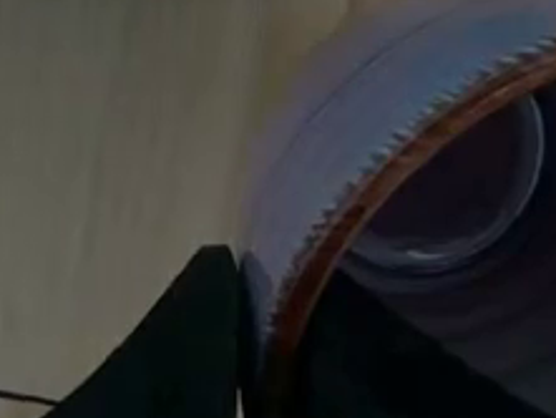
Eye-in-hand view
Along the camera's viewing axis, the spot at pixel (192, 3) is 0.196 m out.
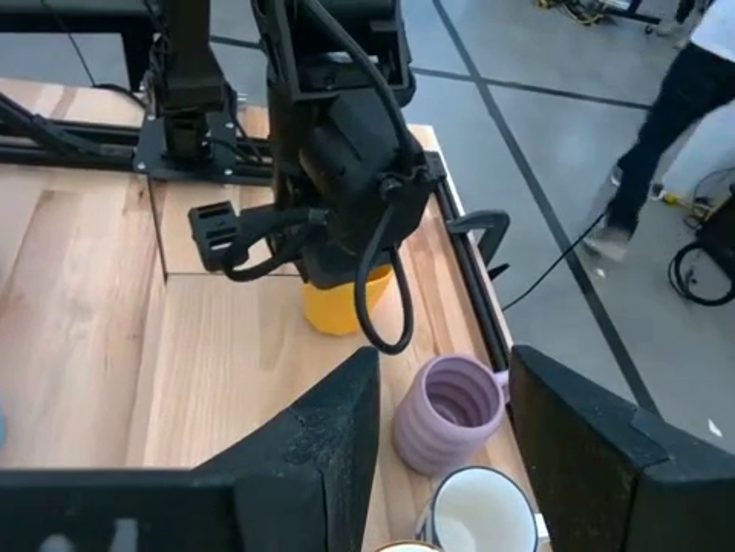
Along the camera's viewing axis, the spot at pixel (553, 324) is 1.799 m out.
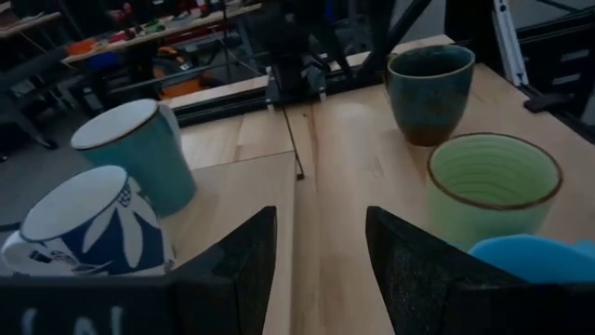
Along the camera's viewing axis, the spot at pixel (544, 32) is 0.525 m out.
